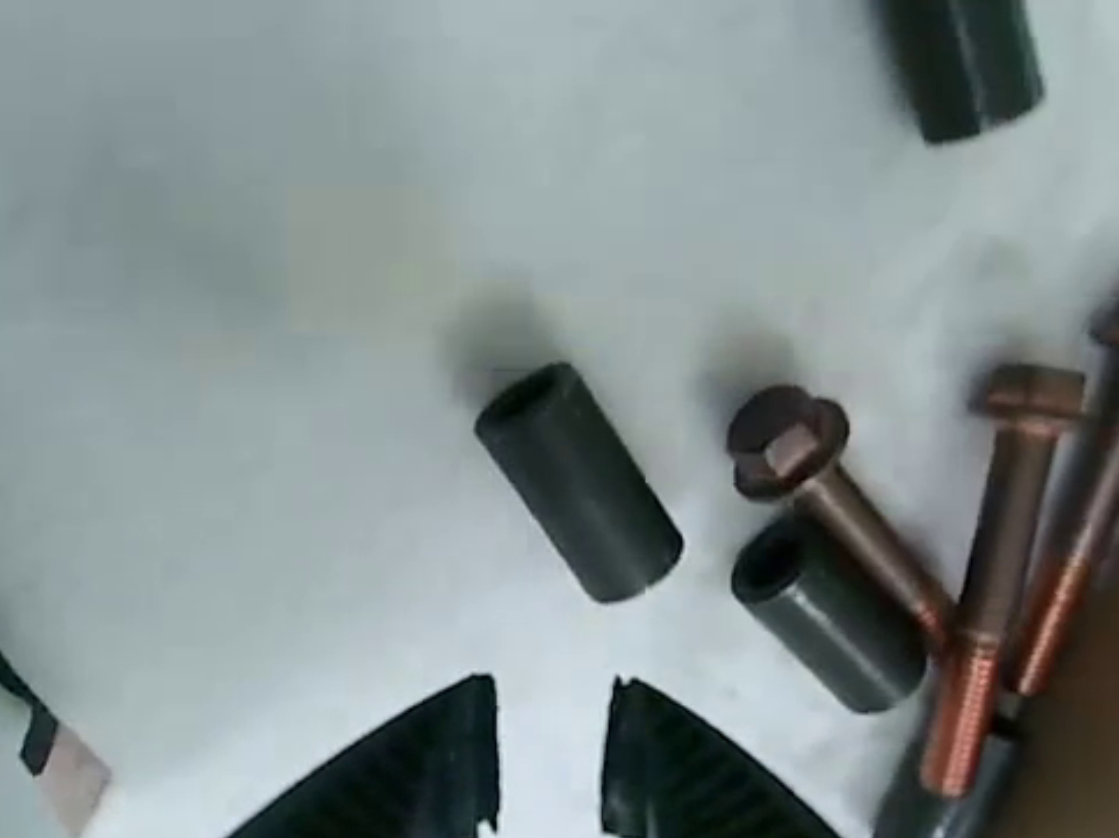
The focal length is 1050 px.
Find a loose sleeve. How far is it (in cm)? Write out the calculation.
Pixel: (581, 481)
Opposite edges: (512, 383), (653, 584)
Span in the image = sqrt((653 - 512)**2 + (584 - 383)**2) = 246 px
Real span ~ 4.0 cm
Depth = focal length * real span / span in the image = 1050 * 4.0 / 246 = 17.1 cm
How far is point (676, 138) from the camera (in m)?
0.17
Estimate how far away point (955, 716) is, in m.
0.21
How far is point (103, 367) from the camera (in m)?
0.15
